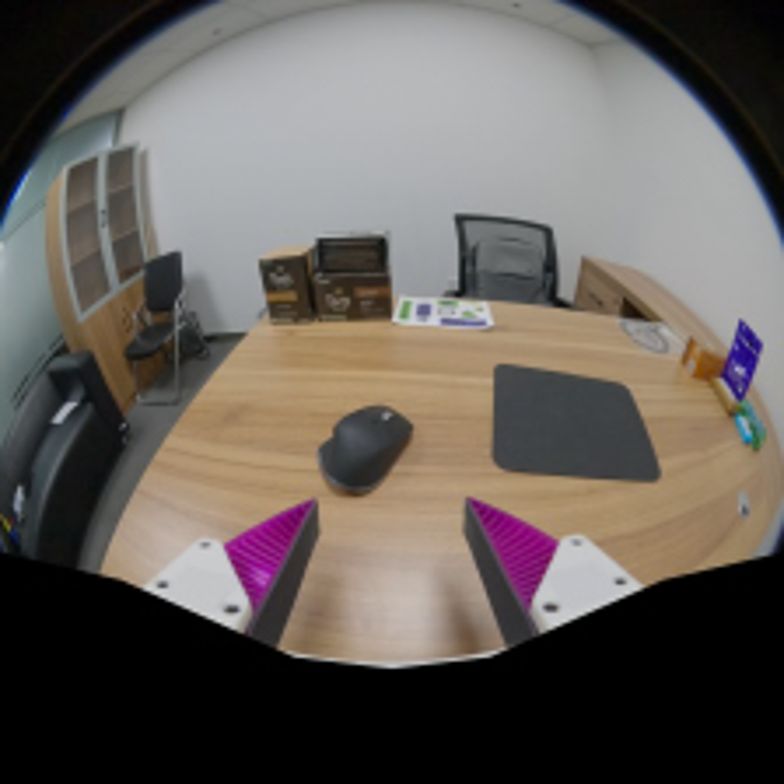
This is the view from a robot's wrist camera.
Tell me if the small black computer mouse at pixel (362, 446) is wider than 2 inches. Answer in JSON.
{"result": true}
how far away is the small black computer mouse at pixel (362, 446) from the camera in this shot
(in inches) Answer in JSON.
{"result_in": 11.6}
